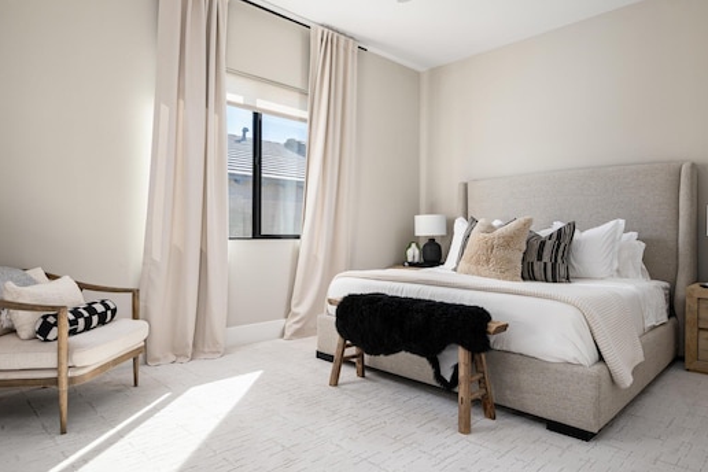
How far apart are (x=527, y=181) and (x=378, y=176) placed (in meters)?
1.62

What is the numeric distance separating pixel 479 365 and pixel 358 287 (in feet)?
3.79

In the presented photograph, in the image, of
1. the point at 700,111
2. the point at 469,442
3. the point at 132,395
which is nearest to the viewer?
the point at 469,442

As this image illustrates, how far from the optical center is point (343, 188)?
451 centimetres

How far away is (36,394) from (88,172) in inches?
56.7

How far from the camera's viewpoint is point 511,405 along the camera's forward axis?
2.27 meters

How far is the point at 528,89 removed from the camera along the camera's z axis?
14.4 feet

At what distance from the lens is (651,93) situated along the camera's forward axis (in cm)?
357

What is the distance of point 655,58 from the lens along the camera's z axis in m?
3.55

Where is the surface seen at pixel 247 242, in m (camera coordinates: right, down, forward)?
(-0.94, 0.06, 4.01)

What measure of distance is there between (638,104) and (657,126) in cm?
26

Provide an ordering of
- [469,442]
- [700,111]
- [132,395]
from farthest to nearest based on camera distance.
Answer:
[700,111], [132,395], [469,442]

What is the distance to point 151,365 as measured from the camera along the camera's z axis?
10.9 ft

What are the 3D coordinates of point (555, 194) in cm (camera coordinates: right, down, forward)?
(190, -39, 402)

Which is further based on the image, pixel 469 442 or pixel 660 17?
pixel 660 17

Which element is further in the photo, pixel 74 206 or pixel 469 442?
pixel 74 206

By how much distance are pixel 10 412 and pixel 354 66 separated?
3909 mm

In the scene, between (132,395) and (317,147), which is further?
(317,147)

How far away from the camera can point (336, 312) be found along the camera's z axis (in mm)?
2749

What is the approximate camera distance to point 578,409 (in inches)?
79.1

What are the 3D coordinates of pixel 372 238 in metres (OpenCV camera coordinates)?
(0.22, 0.02, 4.92)

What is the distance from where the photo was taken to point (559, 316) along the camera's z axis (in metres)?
2.11

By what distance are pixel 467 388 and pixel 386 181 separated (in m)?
3.23
